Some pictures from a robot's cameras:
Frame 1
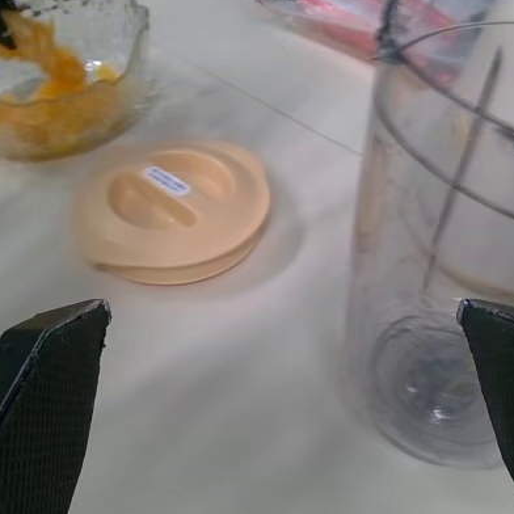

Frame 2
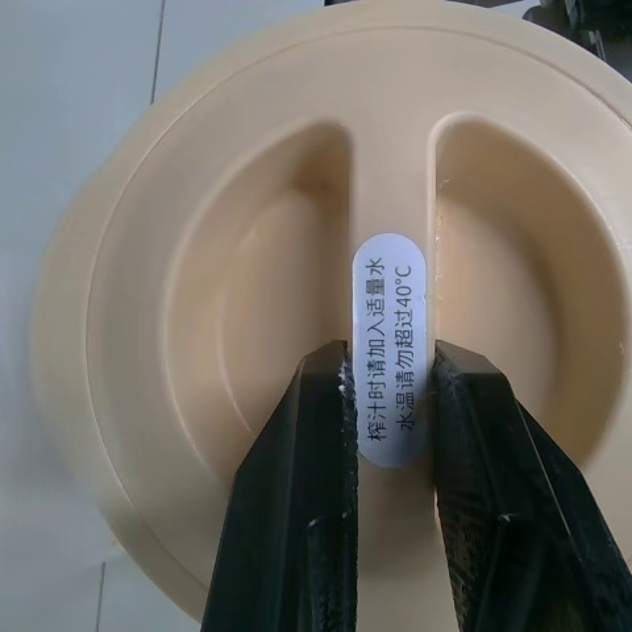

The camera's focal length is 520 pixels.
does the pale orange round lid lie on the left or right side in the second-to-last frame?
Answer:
left
